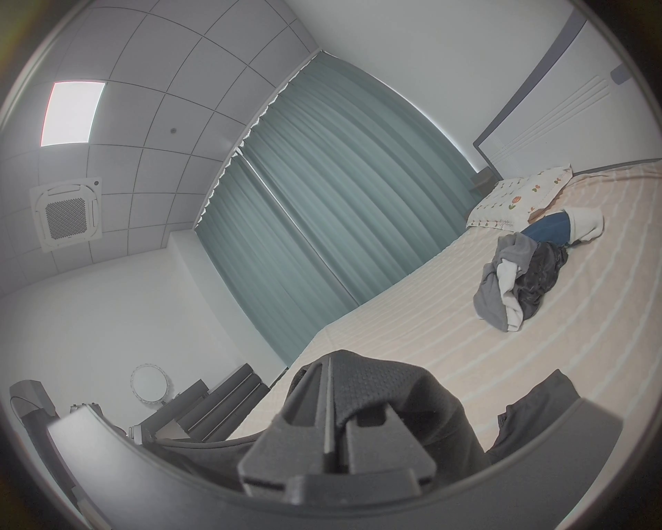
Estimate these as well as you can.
The spot at [173, 288] is it farther from camera than the spot at [389, 145]? Answer: yes
How long would a straight line from the spot at [380, 262] to the spot at [392, 203] be? Answer in a sentence. Answer: Measured point to point, the spot at [380, 262] and the spot at [392, 203] are 56 centimeters apart.
What is the distance between the spot at [173, 288] and the spot at [389, 145], measured point to point? Answer in a sentence. Answer: Going straight from the spot at [173, 288] to the spot at [389, 145] covers 338 centimeters.
Let me know the depth of the spot at [487, 190]. Answer in a sentence. Answer: The spot at [487, 190] is at a depth of 108 centimeters.
distance camera the spot at [288, 237]
Answer in a sentence. Answer: The range from the camera to the spot at [288, 237] is 201 centimeters.
Pick the nearer of the spot at [380, 262] and the spot at [229, 169]. Answer in a sentence. Answer: In the depth comparison of the spot at [380, 262] and the spot at [229, 169], the closer one is the spot at [380, 262].
What's the camera depth reading for the spot at [392, 203]? Answer in a sentence. Answer: The spot at [392, 203] is at a depth of 154 centimeters.
